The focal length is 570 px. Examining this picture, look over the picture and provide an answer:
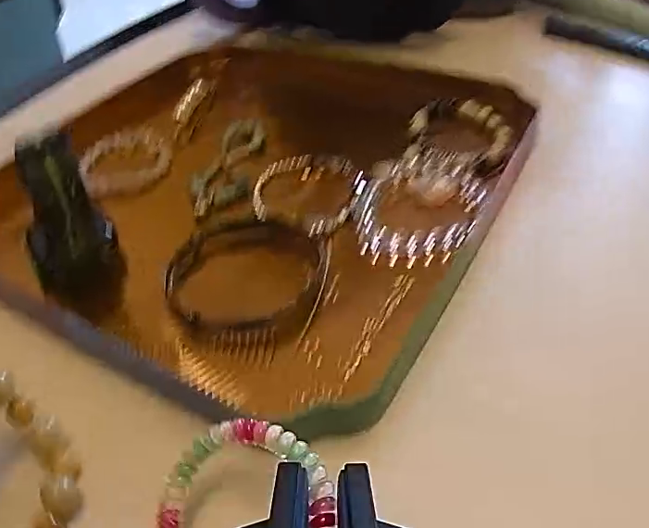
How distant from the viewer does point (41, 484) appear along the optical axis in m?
0.159

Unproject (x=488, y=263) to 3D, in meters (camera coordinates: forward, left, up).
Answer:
(0.228, -0.067, 0.001)

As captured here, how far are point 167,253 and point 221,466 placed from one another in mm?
111

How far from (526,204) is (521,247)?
0.034 meters

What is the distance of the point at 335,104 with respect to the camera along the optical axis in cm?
34.3

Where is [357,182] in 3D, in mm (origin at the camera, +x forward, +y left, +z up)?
(274, -16, 39)

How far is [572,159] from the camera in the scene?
0.288m

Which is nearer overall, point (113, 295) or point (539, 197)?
point (113, 295)

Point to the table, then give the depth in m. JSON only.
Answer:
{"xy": [603, 397], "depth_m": 0.175}

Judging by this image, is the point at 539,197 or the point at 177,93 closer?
the point at 539,197

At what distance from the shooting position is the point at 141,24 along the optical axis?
4.756ft

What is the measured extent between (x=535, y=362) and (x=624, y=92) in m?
0.278

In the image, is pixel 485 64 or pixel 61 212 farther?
pixel 485 64

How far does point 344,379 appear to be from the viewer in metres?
0.187

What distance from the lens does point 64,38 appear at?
4.050 ft

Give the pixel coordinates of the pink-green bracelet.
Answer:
[234,491]

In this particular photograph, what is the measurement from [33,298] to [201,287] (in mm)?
68

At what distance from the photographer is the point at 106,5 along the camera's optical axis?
1.307m

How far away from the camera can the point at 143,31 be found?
4.808ft
